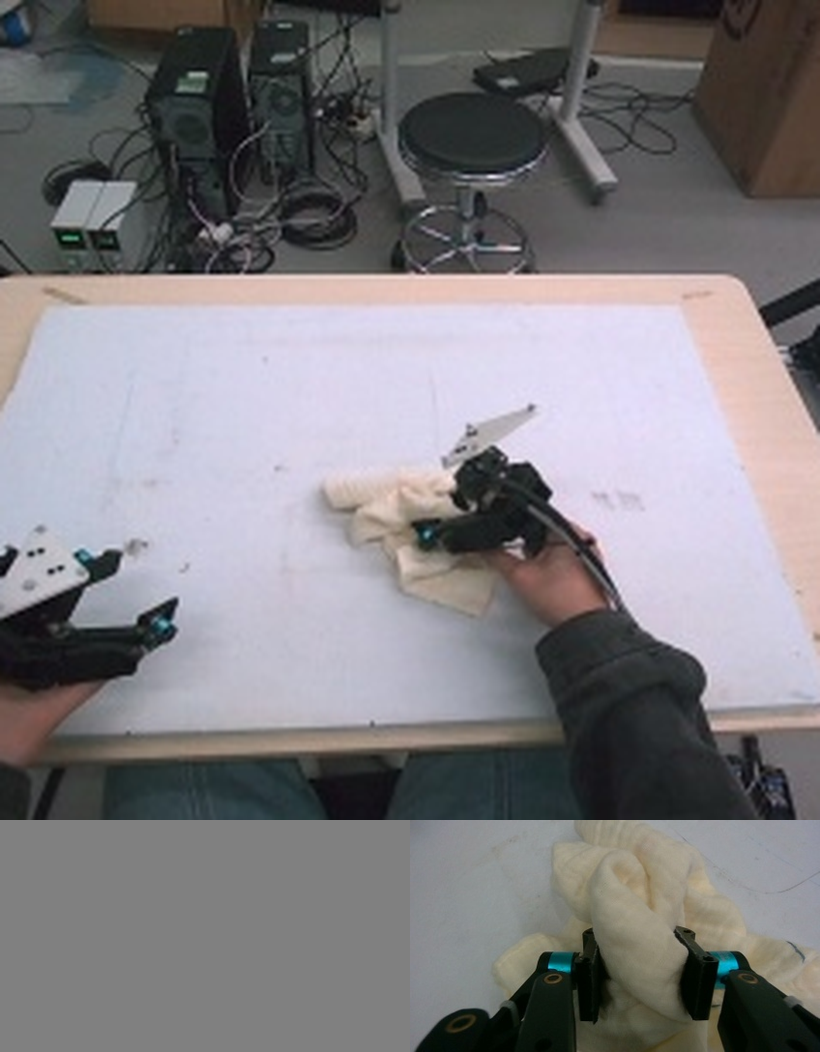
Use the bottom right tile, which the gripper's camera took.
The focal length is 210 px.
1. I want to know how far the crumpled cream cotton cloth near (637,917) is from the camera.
About 0.085 metres
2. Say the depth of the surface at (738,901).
About 0.126 metres
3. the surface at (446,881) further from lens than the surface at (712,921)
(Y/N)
Y
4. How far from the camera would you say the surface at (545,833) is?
About 0.167 metres
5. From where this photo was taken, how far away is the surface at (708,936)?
About 0.100 metres
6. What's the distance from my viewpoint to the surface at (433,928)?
About 0.140 metres
